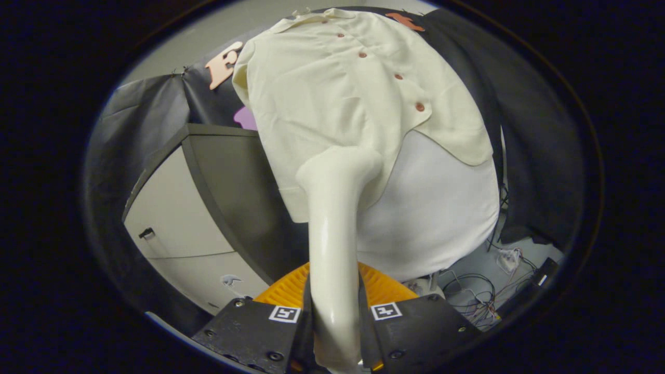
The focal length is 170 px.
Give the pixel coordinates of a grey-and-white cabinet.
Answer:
[176,229]

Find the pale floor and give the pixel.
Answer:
(519, 270)

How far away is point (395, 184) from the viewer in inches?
9.49

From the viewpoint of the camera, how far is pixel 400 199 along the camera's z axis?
24.4 centimetres

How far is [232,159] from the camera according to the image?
18.6cm

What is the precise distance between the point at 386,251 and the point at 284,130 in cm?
27.7

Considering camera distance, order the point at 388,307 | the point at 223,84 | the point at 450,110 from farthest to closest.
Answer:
the point at 223,84 → the point at 450,110 → the point at 388,307

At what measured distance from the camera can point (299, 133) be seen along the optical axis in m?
0.24

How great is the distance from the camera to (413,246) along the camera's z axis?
25.8 cm

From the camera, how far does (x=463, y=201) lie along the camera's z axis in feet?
0.74

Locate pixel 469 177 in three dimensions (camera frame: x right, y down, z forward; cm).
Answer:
(22.0, -3.0, 21.8)

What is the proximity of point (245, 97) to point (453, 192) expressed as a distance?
0.42 metres

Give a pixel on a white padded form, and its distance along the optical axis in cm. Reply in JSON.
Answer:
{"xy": [441, 207], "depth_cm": 23.7}

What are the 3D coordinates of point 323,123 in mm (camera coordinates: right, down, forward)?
(-19, -121, 236)

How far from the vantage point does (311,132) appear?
23.9 centimetres

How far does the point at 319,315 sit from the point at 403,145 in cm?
25.2

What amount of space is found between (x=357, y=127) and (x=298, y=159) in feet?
0.34

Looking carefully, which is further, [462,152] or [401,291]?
[462,152]

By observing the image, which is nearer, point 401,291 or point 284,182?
point 401,291

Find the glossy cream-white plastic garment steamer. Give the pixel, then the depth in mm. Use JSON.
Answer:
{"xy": [332, 244], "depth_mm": 111}

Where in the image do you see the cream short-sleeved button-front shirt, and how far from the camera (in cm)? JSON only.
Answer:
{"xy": [332, 88], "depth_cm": 22.0}

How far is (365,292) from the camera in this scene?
0.09m
